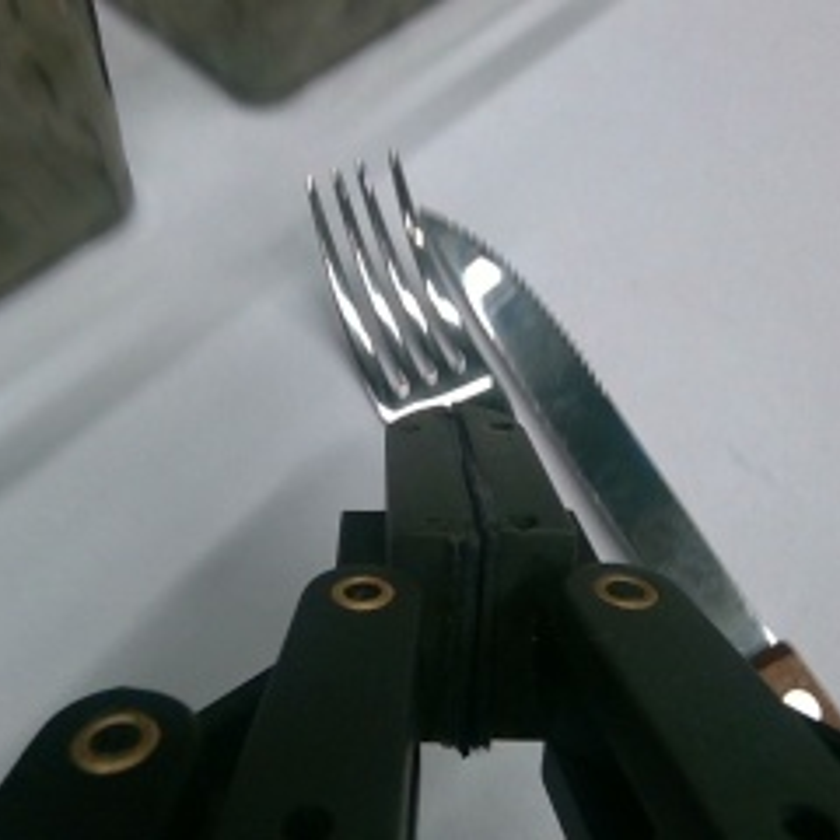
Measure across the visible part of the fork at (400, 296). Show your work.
Physical size ~ 2.3 cm
Endpoints: (344, 321), (440, 279)
Size in the image = sqrt((440 - 344)**2 + (321 - 279)**2) = 105 px
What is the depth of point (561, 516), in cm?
8.0
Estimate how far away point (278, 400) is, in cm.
14.4
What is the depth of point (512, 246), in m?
0.167
